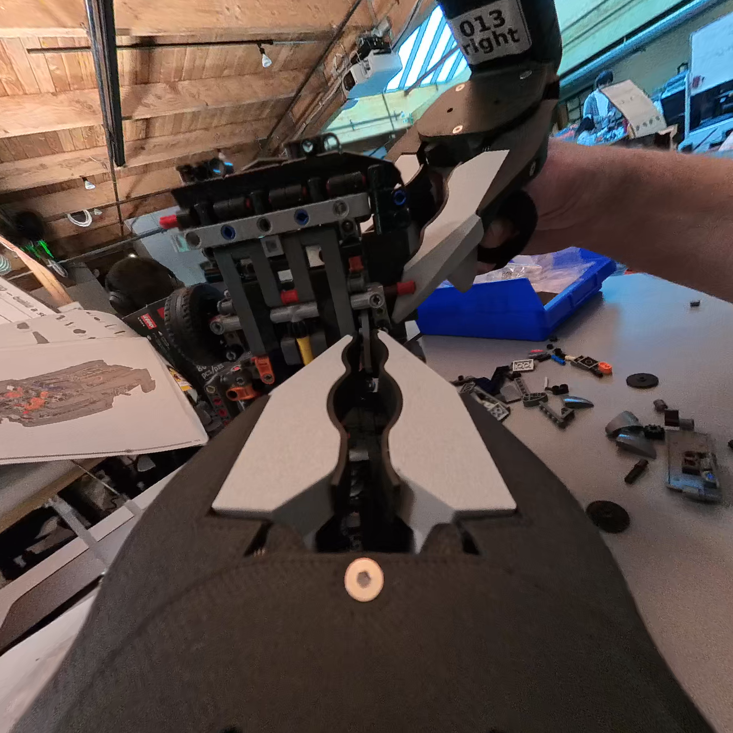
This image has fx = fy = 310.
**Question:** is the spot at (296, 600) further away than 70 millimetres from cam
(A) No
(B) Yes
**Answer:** A

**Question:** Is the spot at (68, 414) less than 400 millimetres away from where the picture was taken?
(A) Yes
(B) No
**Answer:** A

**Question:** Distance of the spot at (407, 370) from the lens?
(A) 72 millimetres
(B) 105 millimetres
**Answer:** B

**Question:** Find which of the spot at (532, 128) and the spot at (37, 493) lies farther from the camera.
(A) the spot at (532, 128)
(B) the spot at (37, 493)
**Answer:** B

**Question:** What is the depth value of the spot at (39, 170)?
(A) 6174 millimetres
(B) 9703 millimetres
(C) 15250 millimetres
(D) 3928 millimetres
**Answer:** D

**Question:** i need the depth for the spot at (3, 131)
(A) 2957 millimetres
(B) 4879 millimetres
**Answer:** A

